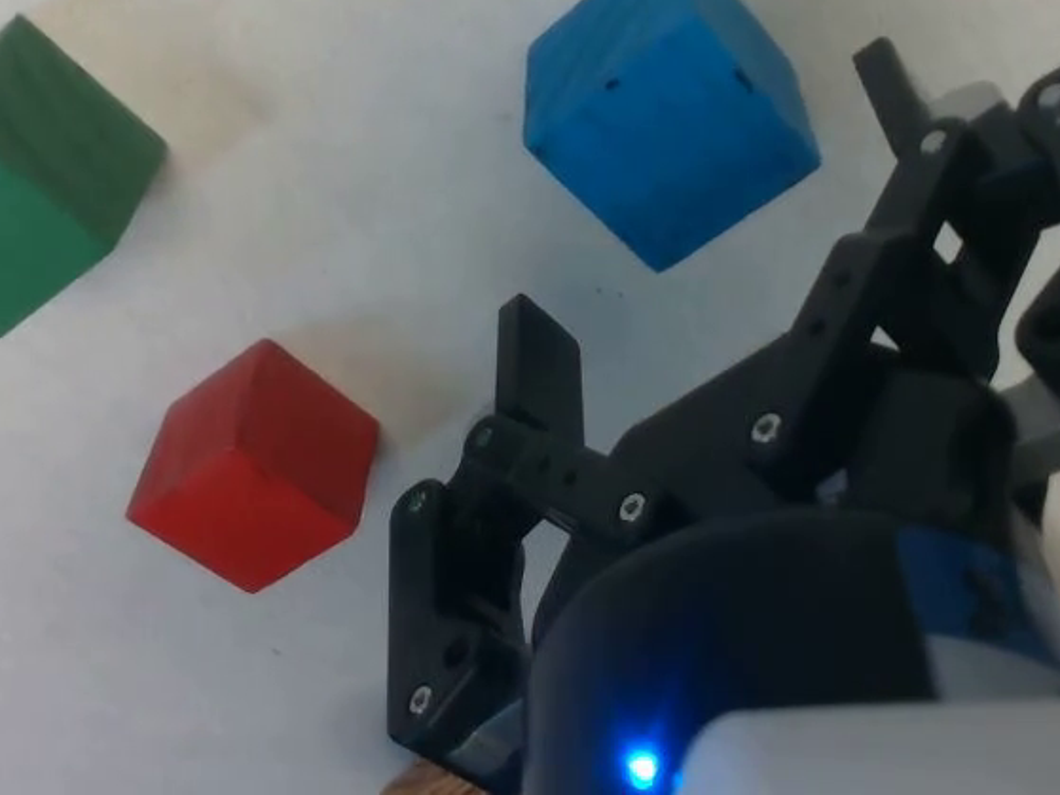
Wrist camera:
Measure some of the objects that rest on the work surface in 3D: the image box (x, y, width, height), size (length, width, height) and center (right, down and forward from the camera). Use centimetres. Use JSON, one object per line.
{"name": "red wooden cube", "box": [127, 340, 252, 252], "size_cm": [5.0, 4.8, 5.1], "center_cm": [-8.4, 1.9, 36.6]}

